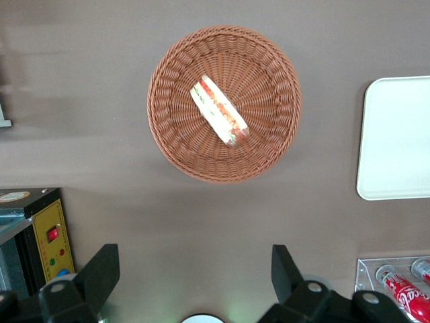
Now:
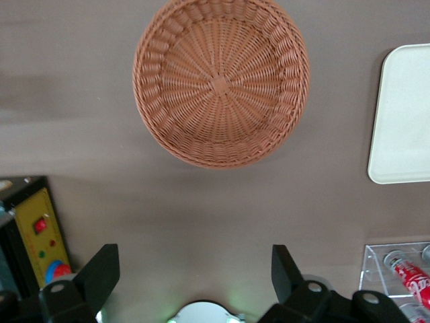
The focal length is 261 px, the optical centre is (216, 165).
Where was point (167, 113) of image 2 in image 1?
[175, 132]
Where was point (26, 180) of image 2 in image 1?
[43, 191]
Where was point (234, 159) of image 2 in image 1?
[235, 175]
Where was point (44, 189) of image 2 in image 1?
[59, 200]
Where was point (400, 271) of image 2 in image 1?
[391, 284]
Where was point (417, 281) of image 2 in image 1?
[406, 293]
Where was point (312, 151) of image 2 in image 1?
[306, 169]
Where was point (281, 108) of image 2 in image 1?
[277, 129]
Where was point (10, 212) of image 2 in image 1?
[29, 219]
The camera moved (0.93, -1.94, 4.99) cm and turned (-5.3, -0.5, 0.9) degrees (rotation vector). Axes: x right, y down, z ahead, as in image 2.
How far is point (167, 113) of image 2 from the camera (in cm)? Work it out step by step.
In image 1: (175, 132)
Lens distortion: small
Corrected for the turn = (175, 132) rotated by (5.3, 0.5, -0.9) degrees = (176, 108)
Disparity in x = 176 − 167 = 9 px, too small to triangulate
Depth by eye ≈ 48.7 cm
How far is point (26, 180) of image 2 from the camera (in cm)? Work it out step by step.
In image 1: (43, 191)
Lens distortion: small
Corrected for the turn = (43, 191) rotated by (5.3, 0.5, -0.9) degrees = (47, 169)
Disparity in x = 47 − 26 = 21 px
Pixels from centre = 47 − 216 = -169 px
Depth = (focal length × move right − pixels from centre × move ahead) ÷ disparity = (261 × 0.93 − (-169) × 4.99) ÷ 21 = (242.73 − (-843.31)) ÷ 21 = 1086.04 ÷ 21 = 51.7 cm
